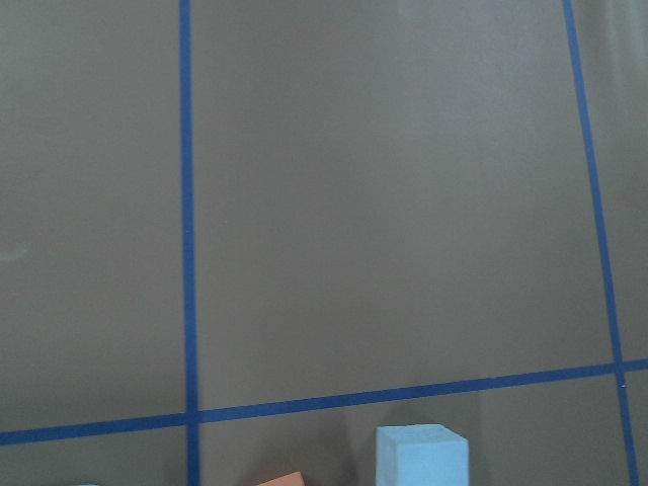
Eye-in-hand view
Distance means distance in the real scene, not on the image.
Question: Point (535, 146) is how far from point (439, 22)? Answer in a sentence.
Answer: A string stretched from point (439, 22) to point (535, 146) would measure 16 centimetres.

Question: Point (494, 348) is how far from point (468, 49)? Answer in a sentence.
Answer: A string stretched from point (468, 49) to point (494, 348) would measure 31 centimetres.

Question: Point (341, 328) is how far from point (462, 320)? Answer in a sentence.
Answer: A string stretched from point (462, 320) to point (341, 328) would measure 12 centimetres.

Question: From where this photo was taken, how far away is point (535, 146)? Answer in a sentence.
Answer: The range from the camera to point (535, 146) is 48 centimetres.

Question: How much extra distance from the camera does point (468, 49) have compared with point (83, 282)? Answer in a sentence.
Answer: The extra depth of point (468, 49) over point (83, 282) is 9 centimetres.

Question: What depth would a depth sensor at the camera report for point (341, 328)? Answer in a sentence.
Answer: The z-distance from the camera to point (341, 328) is 43 centimetres.

